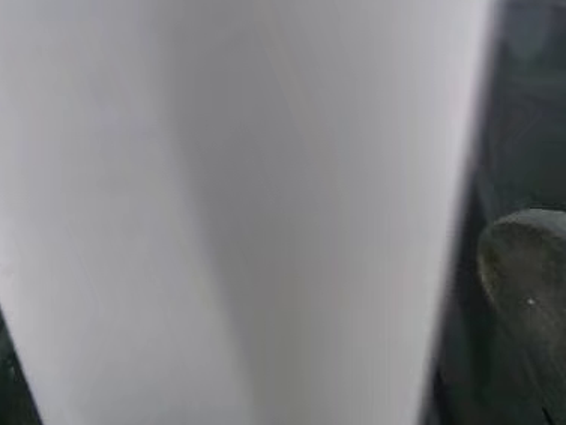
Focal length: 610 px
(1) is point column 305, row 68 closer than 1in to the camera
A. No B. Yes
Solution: A
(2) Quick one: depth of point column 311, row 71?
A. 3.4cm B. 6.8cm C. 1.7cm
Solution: B
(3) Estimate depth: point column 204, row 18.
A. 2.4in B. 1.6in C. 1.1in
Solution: A
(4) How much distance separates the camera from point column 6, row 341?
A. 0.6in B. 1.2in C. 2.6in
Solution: C
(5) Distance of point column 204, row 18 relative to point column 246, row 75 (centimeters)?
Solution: 0.7cm
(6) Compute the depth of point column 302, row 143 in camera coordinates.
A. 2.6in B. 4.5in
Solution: A
